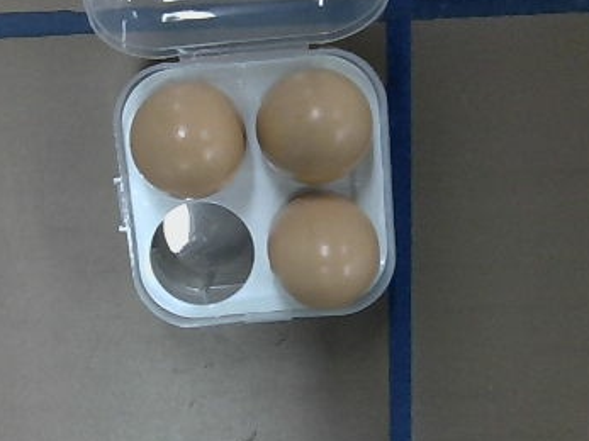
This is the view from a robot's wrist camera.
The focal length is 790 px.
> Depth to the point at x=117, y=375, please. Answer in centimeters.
approx. 34.2 centimeters
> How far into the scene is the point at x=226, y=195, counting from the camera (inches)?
approx. 11.9 inches
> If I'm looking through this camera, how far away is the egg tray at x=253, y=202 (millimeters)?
approx. 302 millimeters
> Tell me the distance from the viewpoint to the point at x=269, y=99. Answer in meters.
approx. 0.284 meters
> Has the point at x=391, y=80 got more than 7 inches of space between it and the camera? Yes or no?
yes
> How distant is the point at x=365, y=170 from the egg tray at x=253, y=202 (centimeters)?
approx. 4.4 centimeters
